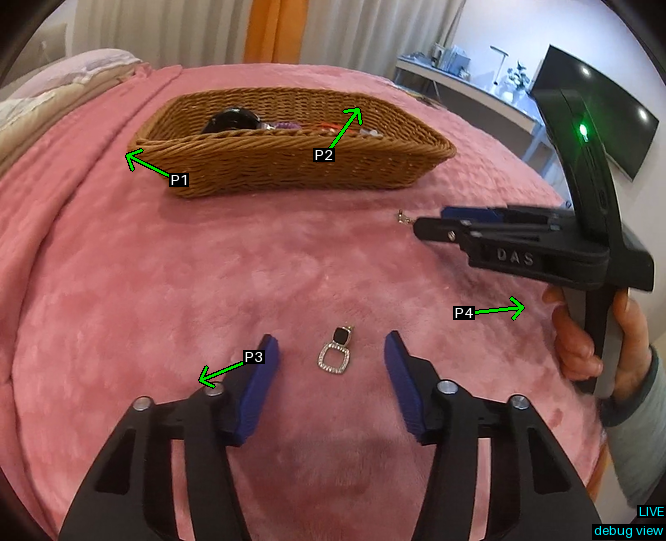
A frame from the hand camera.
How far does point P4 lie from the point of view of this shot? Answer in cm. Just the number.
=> 17.2
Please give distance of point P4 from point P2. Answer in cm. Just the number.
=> 31.1
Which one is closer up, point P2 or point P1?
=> point P1
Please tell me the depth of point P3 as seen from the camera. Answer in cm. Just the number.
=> 10.1
